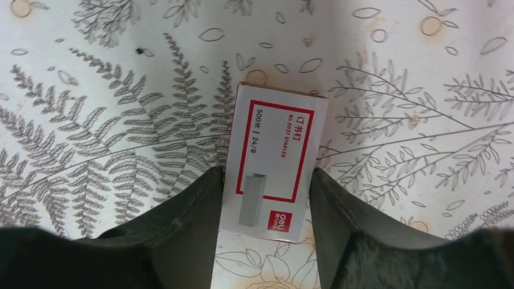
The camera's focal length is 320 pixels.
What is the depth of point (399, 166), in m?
0.151
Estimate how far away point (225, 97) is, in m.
0.145
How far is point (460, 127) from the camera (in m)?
0.147
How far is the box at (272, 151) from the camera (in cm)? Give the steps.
Real span ~ 6.9 cm
Edges: (257, 237), (283, 90)
Span in pixels = sqrt((283 - 257)**2 + (237 - 90)**2) = 149 px
Distance from the camera = focal length * real span / span in pixels = 320 * 6.9 / 149 = 14.8 cm
